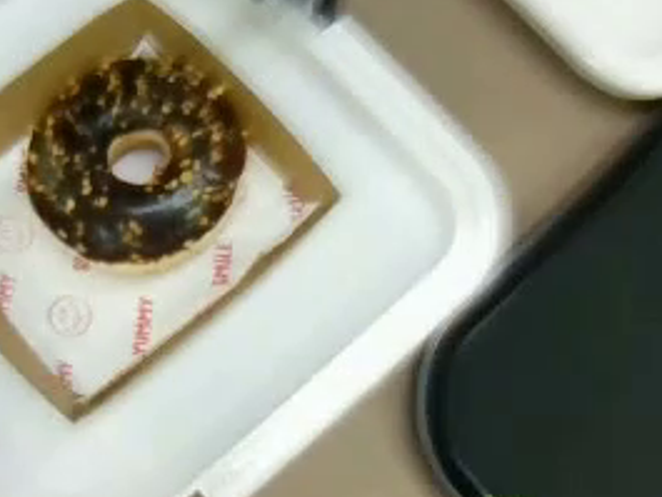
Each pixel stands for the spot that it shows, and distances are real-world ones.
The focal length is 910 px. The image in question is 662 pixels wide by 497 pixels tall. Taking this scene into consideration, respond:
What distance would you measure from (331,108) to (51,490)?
0.209 meters

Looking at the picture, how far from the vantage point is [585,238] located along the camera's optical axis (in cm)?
41.6

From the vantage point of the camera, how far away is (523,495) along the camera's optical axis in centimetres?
38.8

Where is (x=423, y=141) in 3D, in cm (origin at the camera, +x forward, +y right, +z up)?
(39.9, 4.2, 4.7)

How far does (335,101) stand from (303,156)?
0.045 metres

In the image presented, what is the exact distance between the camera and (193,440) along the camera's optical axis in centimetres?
37.1

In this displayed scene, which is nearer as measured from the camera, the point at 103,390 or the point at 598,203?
the point at 103,390

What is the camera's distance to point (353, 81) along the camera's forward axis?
40.2cm

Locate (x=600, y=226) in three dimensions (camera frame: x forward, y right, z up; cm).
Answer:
(41.8, 12.9, 1.1)

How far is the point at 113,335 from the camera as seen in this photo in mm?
373

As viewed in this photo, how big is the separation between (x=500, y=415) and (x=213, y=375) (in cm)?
12.8

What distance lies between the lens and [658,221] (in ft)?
1.386

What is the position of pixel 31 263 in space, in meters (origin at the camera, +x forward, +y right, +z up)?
(0.375, -0.129, -0.006)

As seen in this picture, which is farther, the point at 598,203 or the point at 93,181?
the point at 598,203

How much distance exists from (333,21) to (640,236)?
17.6 cm

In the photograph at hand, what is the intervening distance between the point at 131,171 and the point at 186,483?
13.6 cm

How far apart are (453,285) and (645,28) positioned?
0.176m

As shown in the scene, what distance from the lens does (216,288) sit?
0.382 metres

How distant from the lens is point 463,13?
0.436m

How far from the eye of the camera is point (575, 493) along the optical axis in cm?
39.0
